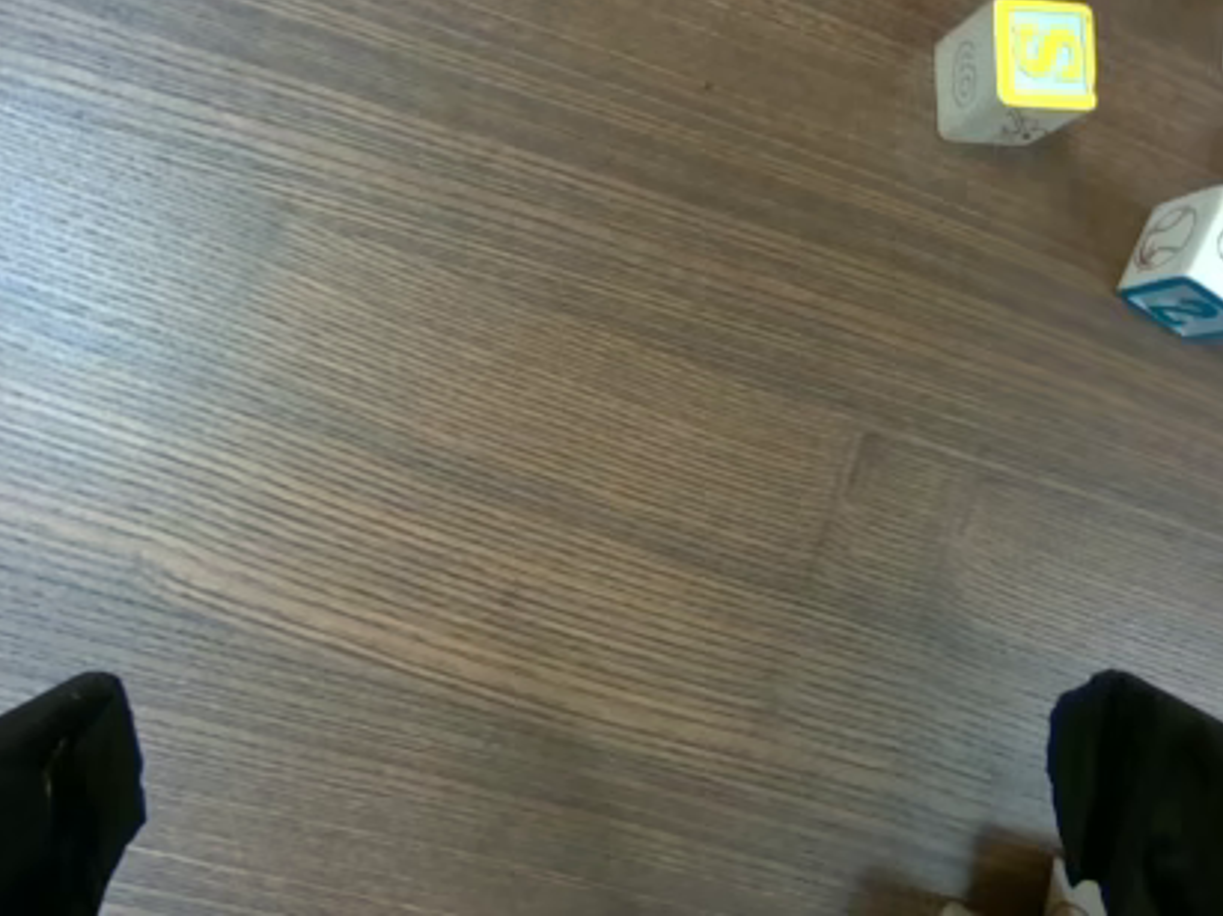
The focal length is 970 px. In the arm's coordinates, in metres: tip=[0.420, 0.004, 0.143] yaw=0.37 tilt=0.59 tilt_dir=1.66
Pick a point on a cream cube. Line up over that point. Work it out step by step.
Cream cube: pixel (1215, 257)
Where the gripper would land: (498, 578)
Gap right in the picture ≈ 0.189 m
Gap up in the picture ≈ 0.087 m
Picture right, in the arm's axes = (cos(yaw), sin(yaw)) = (cos(0.37), sin(0.37)) = (0.932, 0.362)
Picture up, in the arm's axes = (-sin(yaw), cos(yaw)) = (-0.362, 0.932)
Move = gap right × picture right + gap up × picture up = 0.189 × (0.932, 0.362) + 0.087 × (-0.362, 0.932) = (0.145, 0.150) m
Goal = tip + move = (0.420, 0.004) + (0.145, 0.150) = (0.565, 0.154) m
Length of the move = √(0.145² + 0.150²) = 0.209 m
Lined up before the move (within 0.02 m)? 0.209 ≥ 0.02, so no
